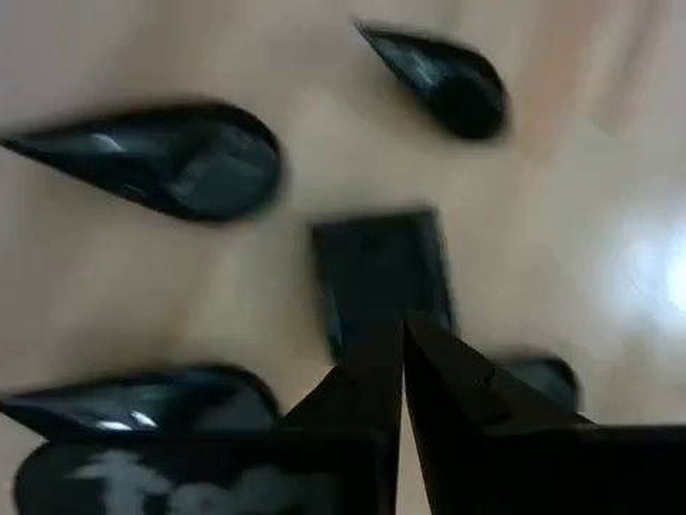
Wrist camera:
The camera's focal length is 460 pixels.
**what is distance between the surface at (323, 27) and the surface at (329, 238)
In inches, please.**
3.9 in.

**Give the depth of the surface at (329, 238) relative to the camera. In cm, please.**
19.6 cm.

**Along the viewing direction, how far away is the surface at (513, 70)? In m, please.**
0.252 m.

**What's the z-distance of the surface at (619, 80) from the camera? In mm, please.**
282 mm.

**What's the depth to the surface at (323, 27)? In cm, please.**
21.5 cm.

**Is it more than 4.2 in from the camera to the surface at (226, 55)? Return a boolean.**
True

